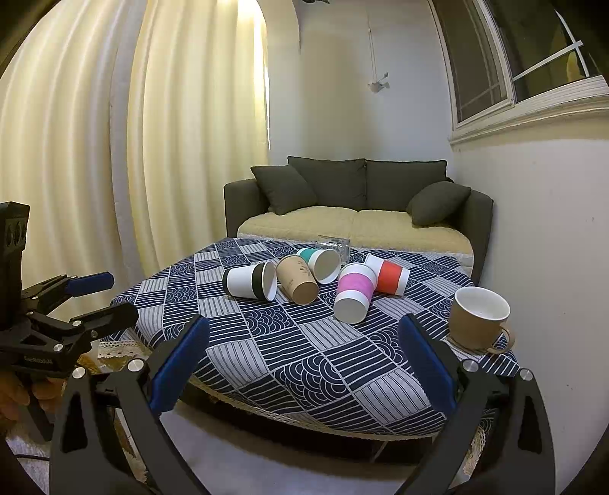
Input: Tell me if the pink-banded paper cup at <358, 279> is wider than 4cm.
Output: Yep.
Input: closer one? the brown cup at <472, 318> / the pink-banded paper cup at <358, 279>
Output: The brown cup.
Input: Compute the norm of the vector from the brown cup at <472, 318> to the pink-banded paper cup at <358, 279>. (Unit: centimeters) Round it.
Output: About 20cm.
